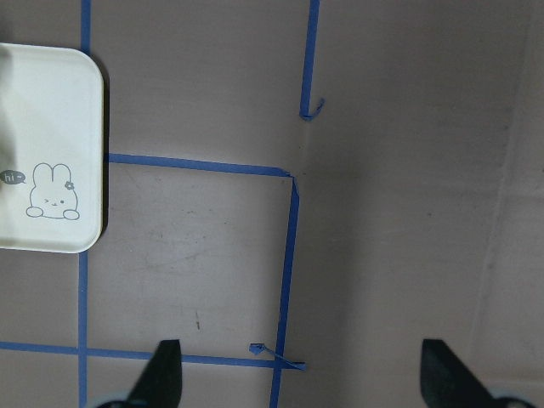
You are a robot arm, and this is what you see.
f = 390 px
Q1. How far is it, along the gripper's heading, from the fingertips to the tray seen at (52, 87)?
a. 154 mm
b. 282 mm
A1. b

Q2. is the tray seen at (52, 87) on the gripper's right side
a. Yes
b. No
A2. b

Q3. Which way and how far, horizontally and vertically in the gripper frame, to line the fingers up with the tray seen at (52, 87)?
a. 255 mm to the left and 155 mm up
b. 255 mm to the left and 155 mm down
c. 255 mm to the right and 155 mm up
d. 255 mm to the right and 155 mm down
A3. a

